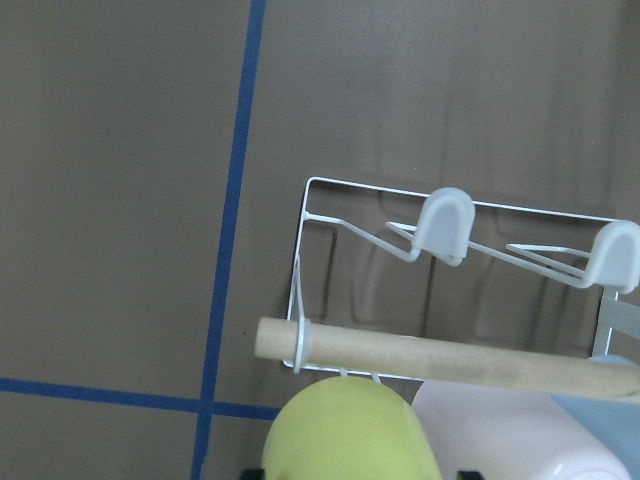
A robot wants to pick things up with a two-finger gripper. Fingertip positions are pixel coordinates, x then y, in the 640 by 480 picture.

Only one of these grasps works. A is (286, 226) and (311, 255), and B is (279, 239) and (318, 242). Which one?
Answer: B

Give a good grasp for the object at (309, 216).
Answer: [[280, 236], [317, 243]]

